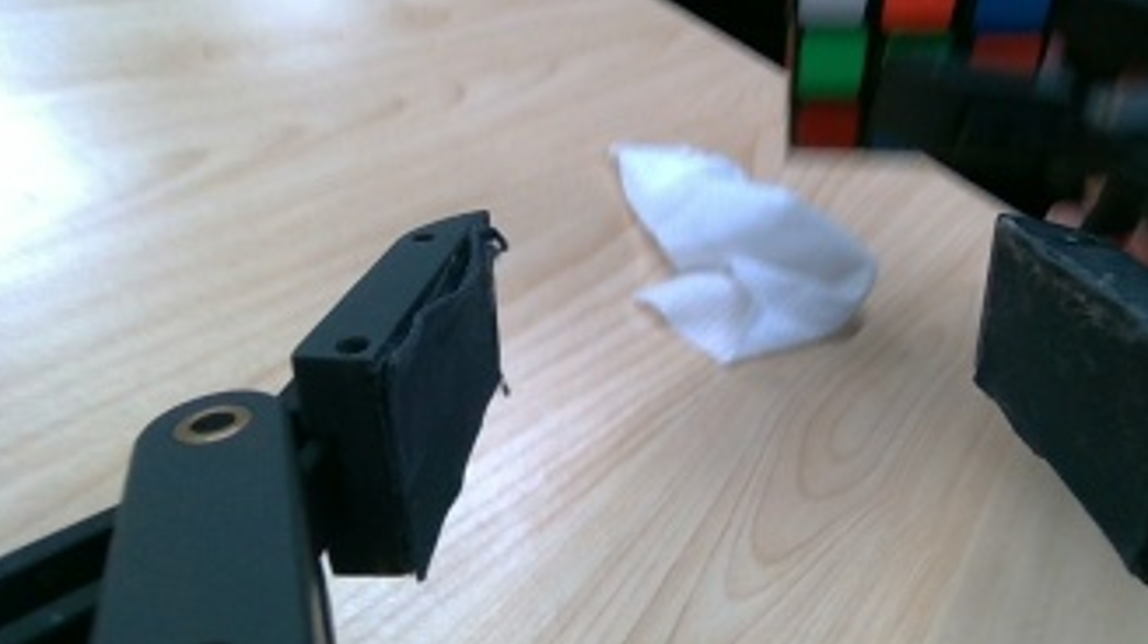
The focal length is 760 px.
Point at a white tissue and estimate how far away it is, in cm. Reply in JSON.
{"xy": [764, 292], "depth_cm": 28.5}
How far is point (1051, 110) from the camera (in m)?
0.157
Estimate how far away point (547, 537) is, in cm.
19.2
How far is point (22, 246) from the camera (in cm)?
20.8
